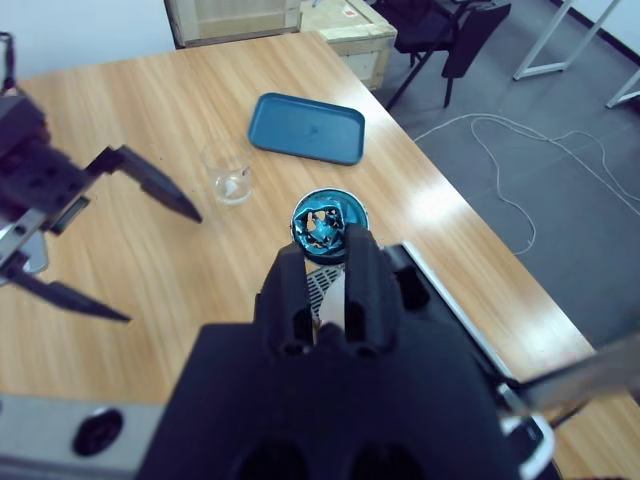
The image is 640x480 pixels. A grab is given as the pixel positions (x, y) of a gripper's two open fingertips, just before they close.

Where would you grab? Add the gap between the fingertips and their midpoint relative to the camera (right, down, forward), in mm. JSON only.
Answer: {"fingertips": [[202, 181], [255, 177]], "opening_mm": 84, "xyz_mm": [-161, -122, 484]}

